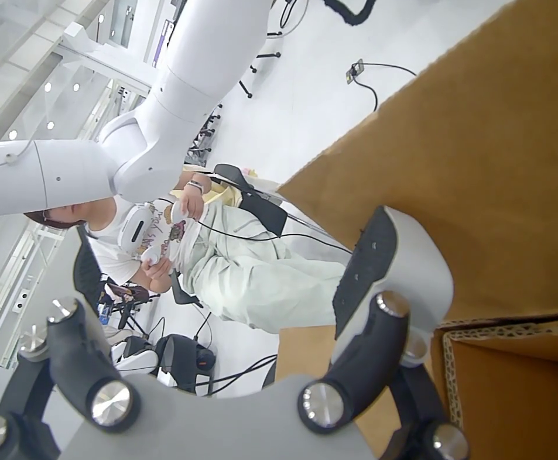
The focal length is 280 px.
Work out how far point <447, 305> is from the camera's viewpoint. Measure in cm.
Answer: 8.8 cm.
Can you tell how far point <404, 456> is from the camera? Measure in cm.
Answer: 7.1 cm.
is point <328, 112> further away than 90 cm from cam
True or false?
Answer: True.
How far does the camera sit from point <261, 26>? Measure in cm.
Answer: 24.7 cm.
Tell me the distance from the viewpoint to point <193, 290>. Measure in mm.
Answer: 978 mm.
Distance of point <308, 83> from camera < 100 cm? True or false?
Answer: False.
